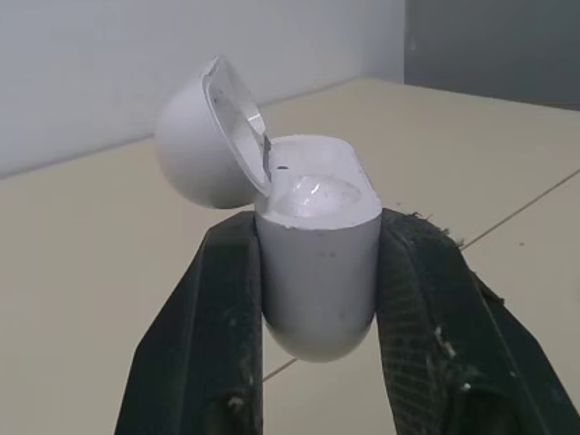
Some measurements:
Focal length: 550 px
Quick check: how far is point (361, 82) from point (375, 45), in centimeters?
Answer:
8.0 centimeters
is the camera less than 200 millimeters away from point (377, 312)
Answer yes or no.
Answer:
yes
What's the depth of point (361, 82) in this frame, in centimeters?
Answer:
82.2 centimeters
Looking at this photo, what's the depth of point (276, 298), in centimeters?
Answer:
8.7 centimeters
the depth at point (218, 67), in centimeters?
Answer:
9.4 centimeters
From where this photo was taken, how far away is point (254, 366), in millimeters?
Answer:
64 millimeters
